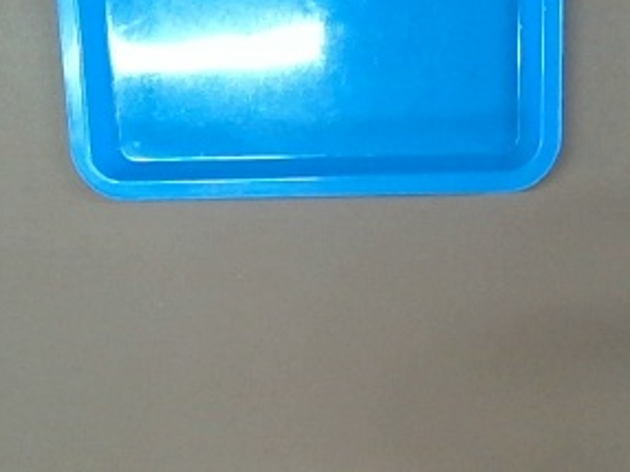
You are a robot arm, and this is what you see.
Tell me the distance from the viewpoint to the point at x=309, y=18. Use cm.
59.7 cm.
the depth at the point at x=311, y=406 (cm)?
64.1 cm.
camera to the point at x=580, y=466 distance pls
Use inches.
24.6 in.
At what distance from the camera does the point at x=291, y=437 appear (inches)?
25.4 in.
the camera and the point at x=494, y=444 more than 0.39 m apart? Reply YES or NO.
YES.
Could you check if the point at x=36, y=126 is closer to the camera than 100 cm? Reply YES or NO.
YES.
